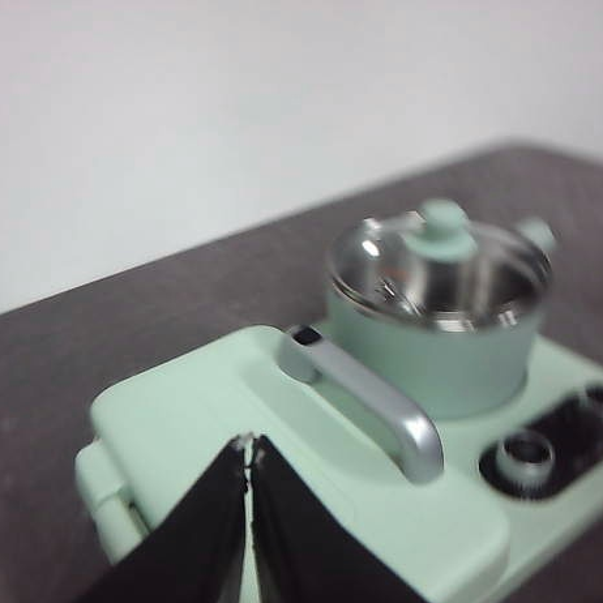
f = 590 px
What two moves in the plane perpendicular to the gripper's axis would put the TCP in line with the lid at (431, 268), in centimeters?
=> 13.1 cm right, 4.8 cm down
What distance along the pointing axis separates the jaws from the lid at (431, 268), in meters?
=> approximately 0.310 m
